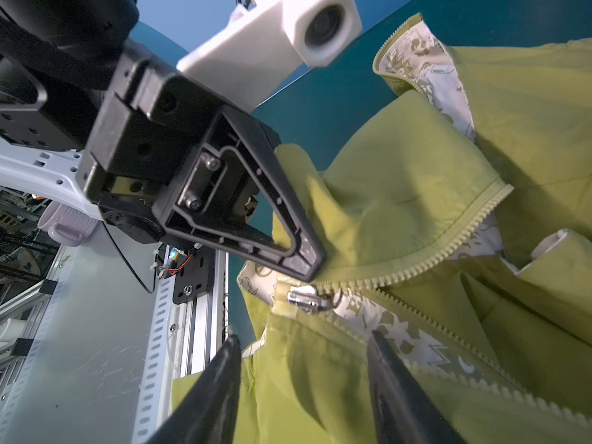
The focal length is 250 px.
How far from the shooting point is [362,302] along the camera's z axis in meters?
0.116

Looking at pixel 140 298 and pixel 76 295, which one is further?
pixel 76 295

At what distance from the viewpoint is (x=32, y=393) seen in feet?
1.534

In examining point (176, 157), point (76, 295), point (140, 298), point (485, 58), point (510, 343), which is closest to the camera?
point (176, 157)

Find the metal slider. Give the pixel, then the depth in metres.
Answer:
(305, 300), 0.117 metres

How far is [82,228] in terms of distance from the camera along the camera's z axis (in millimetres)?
614

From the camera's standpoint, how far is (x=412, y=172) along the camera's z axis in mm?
160

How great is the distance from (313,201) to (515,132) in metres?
0.198

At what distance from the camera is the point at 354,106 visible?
38.4 centimetres

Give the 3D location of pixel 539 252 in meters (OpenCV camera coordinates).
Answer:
(0.165, 0.019, 0.167)

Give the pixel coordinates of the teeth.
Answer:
[427, 267]

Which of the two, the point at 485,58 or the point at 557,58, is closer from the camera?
the point at 557,58

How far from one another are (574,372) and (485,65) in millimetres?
247

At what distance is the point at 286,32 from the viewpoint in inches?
4.20

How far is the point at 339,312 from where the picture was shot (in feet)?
0.381

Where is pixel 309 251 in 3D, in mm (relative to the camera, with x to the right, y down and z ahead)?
(6, 11, 103)

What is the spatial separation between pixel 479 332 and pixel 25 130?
32.4 cm

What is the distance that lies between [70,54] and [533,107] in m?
0.318

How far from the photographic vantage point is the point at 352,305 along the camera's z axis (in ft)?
0.381
